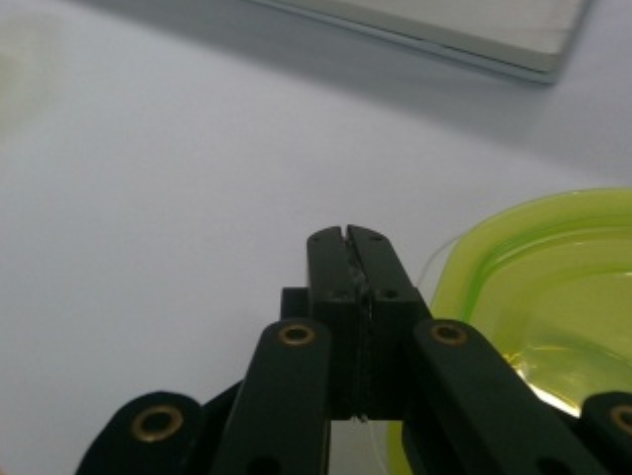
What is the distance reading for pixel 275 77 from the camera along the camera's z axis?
22.6 cm

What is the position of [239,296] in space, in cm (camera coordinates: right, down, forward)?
(-3.0, 2.3, 17.1)

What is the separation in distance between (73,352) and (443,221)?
154 mm

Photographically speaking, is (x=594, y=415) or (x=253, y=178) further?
(x=253, y=178)

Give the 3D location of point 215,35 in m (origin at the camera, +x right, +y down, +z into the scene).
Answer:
(-0.058, -0.116, 0.249)

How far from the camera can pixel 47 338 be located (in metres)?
0.17

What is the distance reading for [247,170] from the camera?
0.655ft

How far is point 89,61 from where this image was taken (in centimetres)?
25.5

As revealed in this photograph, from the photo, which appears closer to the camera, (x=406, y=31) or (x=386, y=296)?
(x=386, y=296)

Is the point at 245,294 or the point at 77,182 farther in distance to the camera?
the point at 77,182

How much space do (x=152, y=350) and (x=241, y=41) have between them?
0.565ft

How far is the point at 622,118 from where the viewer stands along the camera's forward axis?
186mm

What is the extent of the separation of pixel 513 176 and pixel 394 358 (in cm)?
12.9

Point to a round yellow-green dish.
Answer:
(604, 300)

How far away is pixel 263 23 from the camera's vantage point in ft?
0.81

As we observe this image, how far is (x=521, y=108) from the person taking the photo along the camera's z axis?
0.640ft

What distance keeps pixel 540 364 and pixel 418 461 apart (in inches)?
3.34

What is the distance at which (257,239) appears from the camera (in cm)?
18.1
